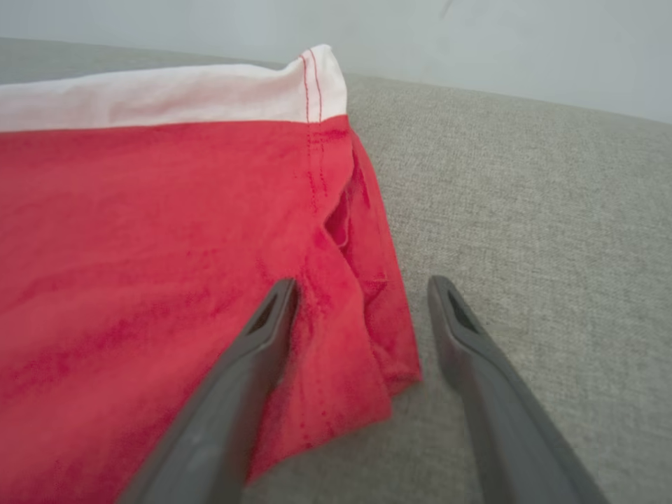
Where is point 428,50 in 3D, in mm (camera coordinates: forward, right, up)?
(352, 95, 204)

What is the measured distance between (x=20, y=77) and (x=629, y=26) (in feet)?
1.495

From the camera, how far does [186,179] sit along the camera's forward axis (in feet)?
0.496

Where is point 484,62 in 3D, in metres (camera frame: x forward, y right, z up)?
(0.338, 0.148, 0.189)

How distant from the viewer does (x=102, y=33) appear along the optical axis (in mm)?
493

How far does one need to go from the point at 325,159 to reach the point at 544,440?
12.3cm

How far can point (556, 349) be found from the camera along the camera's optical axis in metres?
0.082

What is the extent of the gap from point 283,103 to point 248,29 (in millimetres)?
314

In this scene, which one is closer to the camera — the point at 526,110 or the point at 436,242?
the point at 436,242

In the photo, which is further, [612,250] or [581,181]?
[581,181]

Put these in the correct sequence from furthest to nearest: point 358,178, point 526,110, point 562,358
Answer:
point 526,110, point 358,178, point 562,358

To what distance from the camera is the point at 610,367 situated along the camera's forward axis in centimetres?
7.7

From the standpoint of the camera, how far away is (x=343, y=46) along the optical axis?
38.5 cm

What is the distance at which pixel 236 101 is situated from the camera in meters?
0.172

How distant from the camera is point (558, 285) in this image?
93 mm

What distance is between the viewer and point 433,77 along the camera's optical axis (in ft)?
1.207

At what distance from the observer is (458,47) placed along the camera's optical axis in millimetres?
339

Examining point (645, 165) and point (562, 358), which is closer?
point (562, 358)

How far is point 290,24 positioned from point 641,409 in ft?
1.457

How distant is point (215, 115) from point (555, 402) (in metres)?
0.180

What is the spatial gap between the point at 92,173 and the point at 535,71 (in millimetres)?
369

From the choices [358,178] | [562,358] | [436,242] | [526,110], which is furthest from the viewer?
[526,110]

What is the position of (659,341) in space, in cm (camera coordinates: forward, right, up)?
(7.9, 8.7, -2.4)
